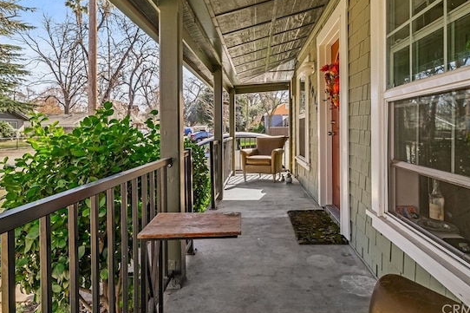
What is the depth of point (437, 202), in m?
1.50
